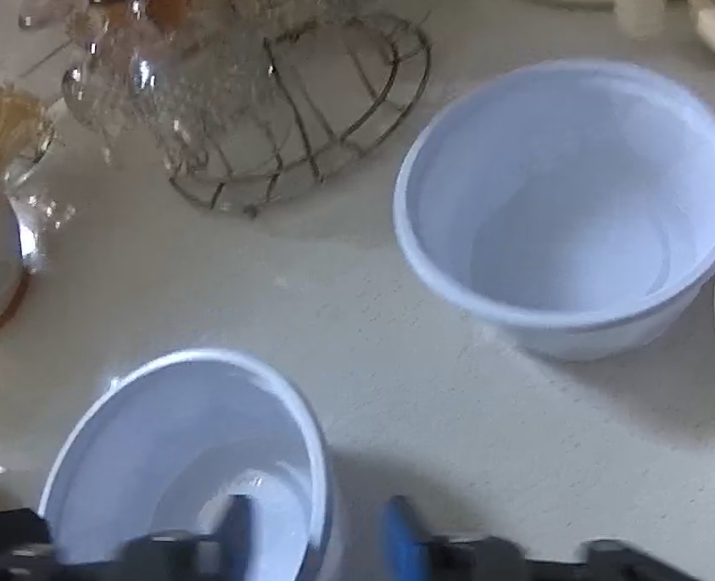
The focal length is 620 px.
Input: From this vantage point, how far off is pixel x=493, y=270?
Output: ~235 millimeters
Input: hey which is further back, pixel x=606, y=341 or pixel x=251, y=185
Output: pixel x=251, y=185
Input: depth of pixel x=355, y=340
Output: ~244 millimeters
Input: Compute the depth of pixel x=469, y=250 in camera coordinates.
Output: ~233 millimeters
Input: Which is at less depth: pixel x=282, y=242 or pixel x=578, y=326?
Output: pixel x=578, y=326
